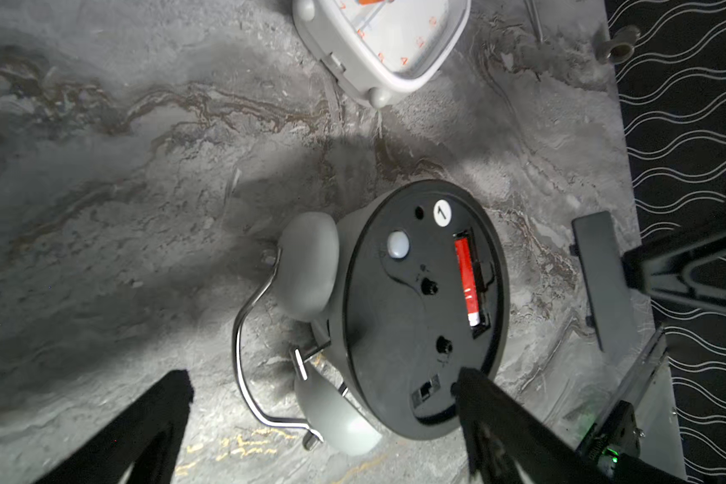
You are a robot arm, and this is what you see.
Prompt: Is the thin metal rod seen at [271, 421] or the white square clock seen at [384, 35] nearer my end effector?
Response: the thin metal rod

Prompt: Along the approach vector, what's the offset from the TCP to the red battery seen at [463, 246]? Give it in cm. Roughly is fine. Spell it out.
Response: seven centimetres

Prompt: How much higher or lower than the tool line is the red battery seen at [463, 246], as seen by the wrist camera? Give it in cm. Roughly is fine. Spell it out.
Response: up one centimetre

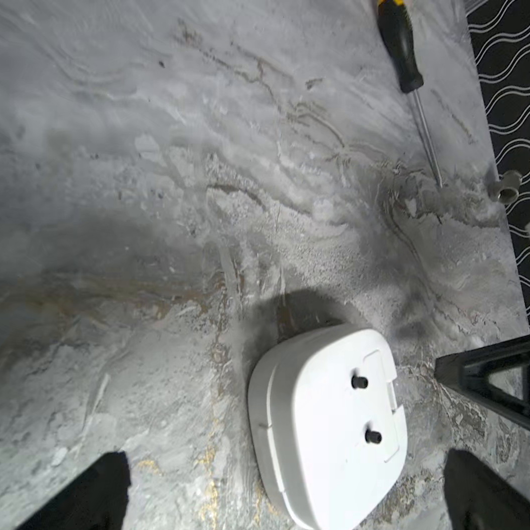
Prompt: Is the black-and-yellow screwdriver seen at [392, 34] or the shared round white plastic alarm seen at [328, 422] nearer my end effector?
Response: the shared round white plastic alarm

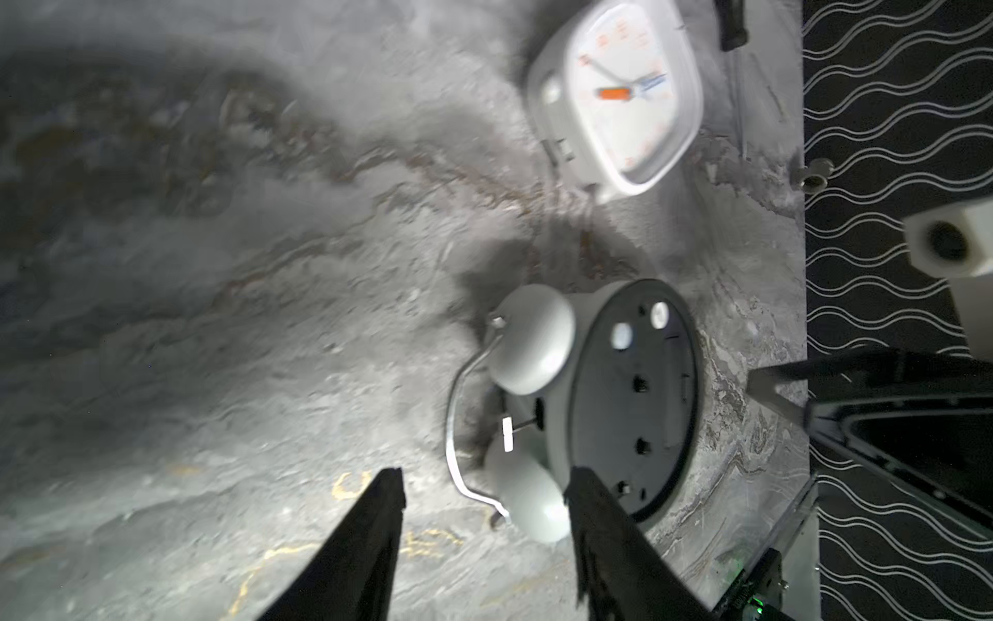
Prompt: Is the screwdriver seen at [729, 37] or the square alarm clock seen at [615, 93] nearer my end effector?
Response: the square alarm clock

